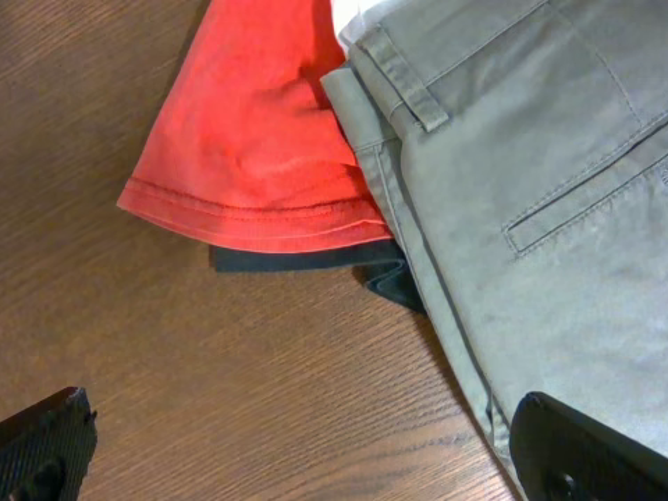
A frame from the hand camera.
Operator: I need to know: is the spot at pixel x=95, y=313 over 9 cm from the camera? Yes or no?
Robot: Yes
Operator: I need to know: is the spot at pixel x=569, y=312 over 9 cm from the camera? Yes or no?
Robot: Yes
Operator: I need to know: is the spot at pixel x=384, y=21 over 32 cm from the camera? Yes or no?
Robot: No
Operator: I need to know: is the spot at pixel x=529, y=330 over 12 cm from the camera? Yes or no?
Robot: Yes
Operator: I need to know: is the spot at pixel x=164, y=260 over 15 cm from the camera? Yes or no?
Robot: Yes
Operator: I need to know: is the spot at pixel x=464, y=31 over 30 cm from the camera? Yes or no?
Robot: No
